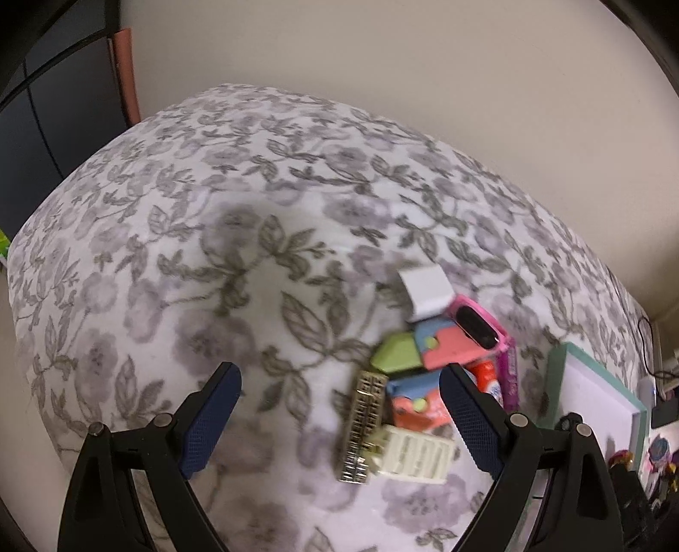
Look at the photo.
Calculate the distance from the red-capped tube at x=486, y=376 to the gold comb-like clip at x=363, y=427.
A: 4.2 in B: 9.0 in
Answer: A
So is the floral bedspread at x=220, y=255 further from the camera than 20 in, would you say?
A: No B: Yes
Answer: A
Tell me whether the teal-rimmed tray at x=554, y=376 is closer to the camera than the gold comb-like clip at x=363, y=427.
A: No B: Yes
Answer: A
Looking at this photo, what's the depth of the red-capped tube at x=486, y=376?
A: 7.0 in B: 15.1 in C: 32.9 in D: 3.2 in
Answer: A
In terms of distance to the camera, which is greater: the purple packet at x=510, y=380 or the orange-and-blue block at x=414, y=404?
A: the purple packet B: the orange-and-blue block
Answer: A
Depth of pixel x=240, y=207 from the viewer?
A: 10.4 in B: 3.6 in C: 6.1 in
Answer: A
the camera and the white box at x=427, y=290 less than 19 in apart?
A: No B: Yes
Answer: B
